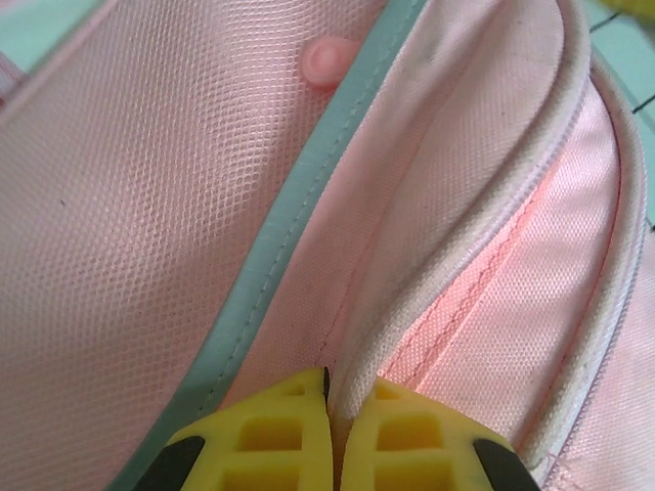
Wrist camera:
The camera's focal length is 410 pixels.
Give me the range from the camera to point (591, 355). roughly 10.3 centimetres
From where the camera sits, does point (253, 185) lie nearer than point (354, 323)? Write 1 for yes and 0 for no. 0
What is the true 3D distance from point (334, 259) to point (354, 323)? roughly 2.1 centimetres
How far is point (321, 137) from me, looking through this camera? roughly 10.8 centimetres
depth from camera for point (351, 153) roughly 10.7 centimetres
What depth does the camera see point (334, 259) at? roughly 10.3 centimetres
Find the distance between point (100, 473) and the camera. roughly 9.0 centimetres
